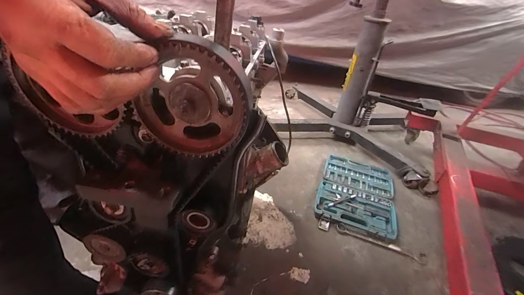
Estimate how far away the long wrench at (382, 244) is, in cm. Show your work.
Edge pixels: (335, 226), (418, 258)
Physical size across the line of sight ≈ 29.4 cm
Apparent size = √((418 - 335)² + (258 - 226)²) = 89 px
Focal length ≈ 250 px
Distance from the camera = focal length · physical size / apparent size = 250 · 29.4 / 89 = 82.6 cm
